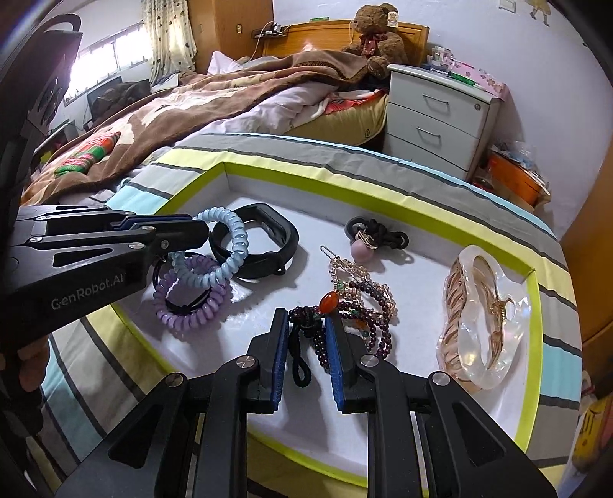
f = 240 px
The depth of pixel (463, 348) is 8.2 centimeters.
The nearer to the camera, of pixel (421, 105) and pixel (447, 192), is pixel (447, 192).
The depth at pixel (138, 195) is 23.3 centimeters.
The depth of pixel (250, 298) is 14.2 centimeters.
The range from the camera to pixel (390, 224) is 15.7 centimeters.
